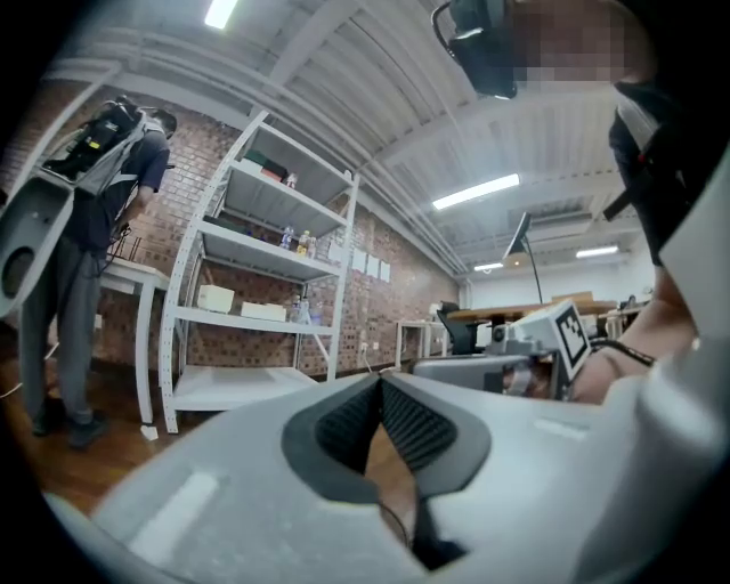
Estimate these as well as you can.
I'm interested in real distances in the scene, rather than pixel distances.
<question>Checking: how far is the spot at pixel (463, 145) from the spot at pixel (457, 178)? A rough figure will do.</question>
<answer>0.6 meters</answer>
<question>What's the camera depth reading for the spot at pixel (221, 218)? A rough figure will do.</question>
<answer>1.1 meters</answer>
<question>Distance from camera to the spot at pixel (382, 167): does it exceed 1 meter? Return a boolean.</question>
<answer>true</answer>
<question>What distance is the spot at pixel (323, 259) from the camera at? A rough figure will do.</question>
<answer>1.8 meters</answer>
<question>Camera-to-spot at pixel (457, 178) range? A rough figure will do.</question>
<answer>2.2 meters</answer>
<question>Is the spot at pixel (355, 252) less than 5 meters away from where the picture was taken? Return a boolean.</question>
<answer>true</answer>
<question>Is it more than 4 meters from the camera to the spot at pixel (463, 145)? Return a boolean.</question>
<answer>false</answer>
